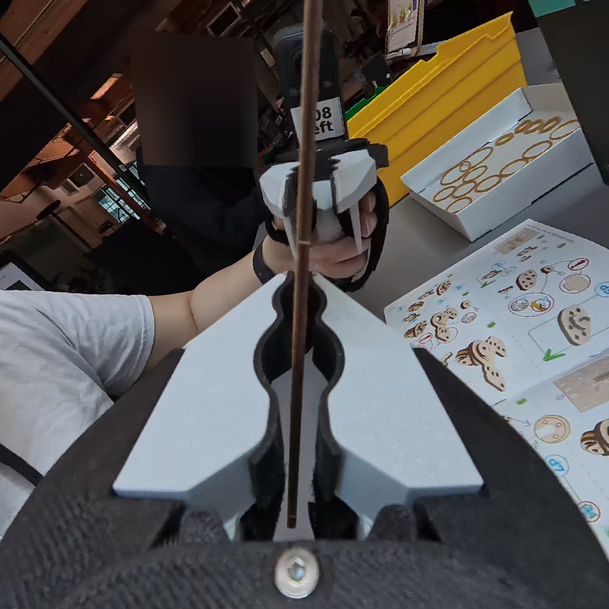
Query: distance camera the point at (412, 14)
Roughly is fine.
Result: The camera is 102 cm from the point at (412, 14).
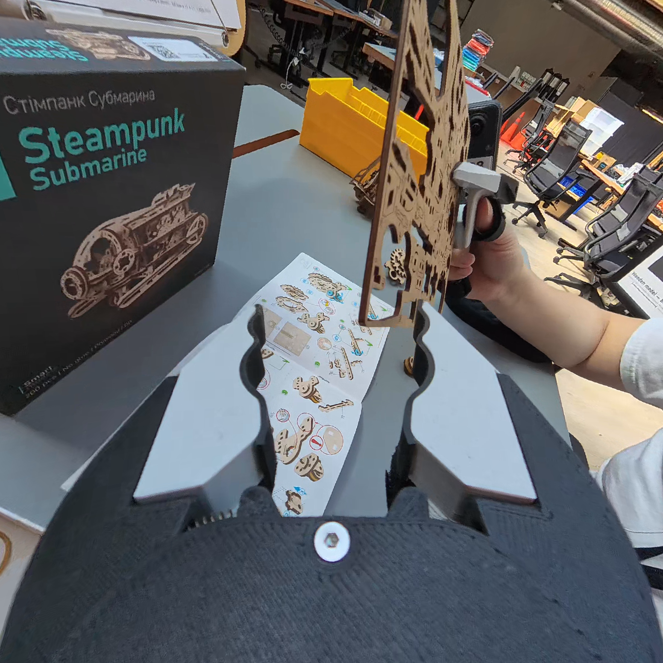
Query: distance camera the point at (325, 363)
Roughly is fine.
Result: The camera is 29 cm from the point at (325, 363).
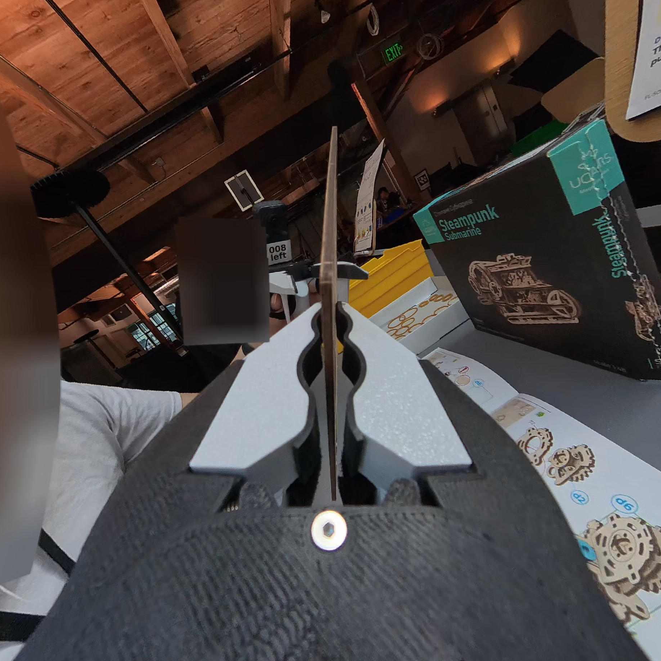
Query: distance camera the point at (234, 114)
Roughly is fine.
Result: The camera is 456 cm from the point at (234, 114).
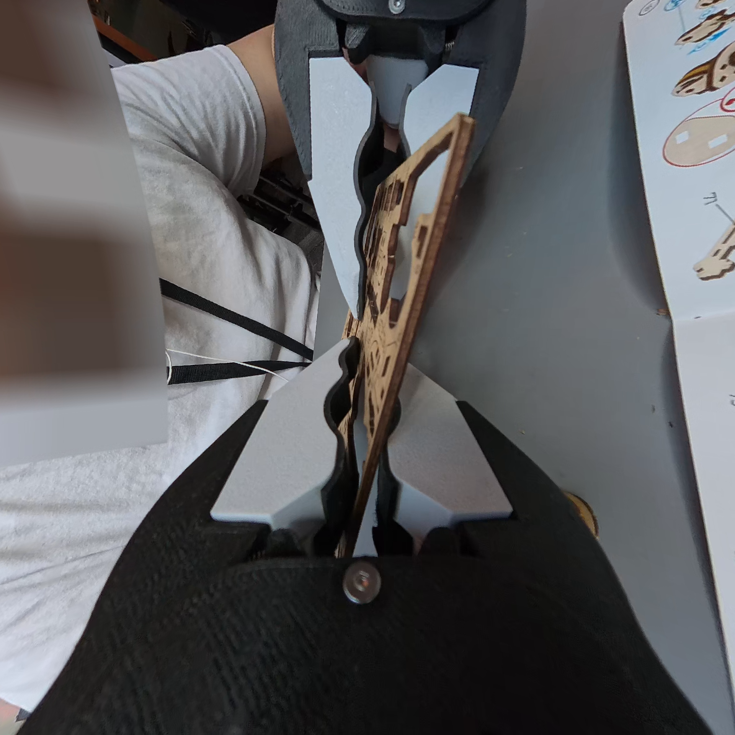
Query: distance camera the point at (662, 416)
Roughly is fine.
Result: The camera is 11 cm from the point at (662, 416).
